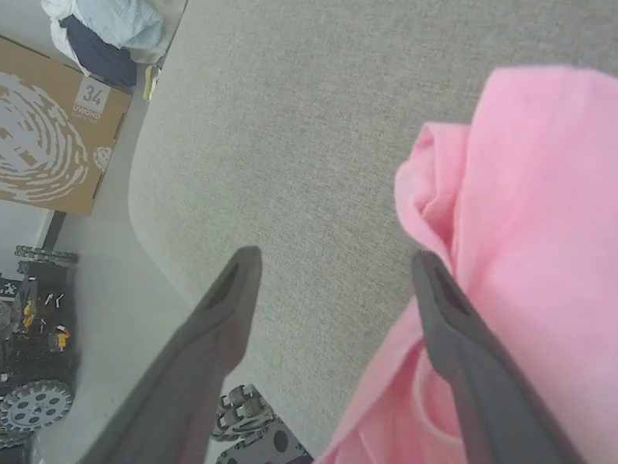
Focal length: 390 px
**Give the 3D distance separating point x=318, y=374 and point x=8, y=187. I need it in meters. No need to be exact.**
1.7

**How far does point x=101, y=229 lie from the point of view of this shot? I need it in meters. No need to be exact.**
1.5

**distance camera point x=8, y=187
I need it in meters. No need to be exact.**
1.4

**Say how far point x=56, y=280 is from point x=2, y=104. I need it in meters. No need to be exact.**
0.7

